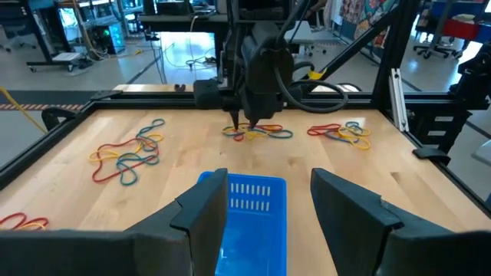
Prompt: how far is the blue basket seen at x=253, y=250 away from the gripper tips
[a] 0.219 m
[b] 0.055 m
[c] 0.110 m
[d] 0.439 m
Response: a

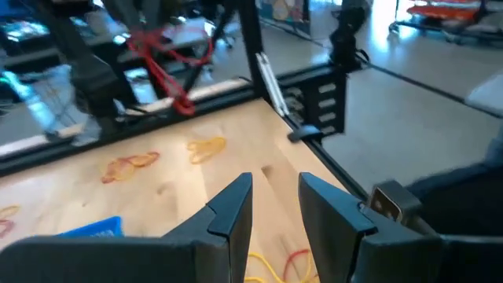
Prompt: how far is the blue basket seen at x=105, y=228 away from the gripper tips
[a] 0.168 m
[b] 0.462 m
[c] 0.765 m
[d] 0.279 m
Response: d

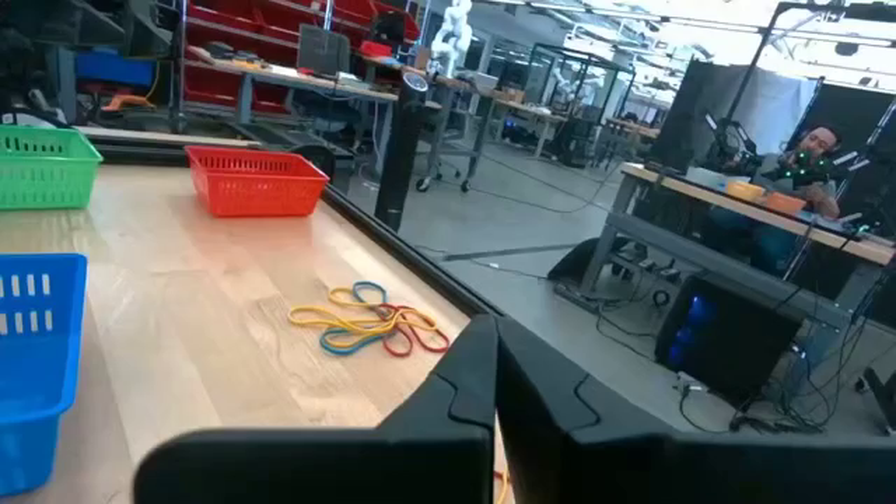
Prompt: how far is the blue basket seen at x=42, y=277 away from the gripper tips
[a] 0.543 m
[b] 0.314 m
Response: b

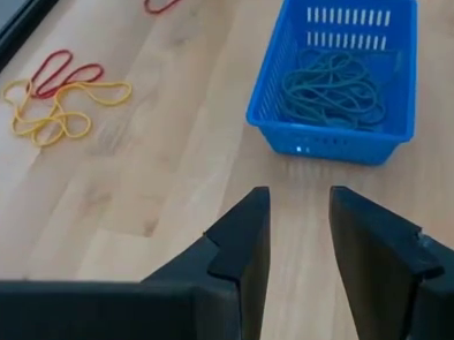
Prompt: how far is the blue basket seen at x=360, y=24 away from the gripper tips
[a] 0.137 m
[b] 0.275 m
Response: b

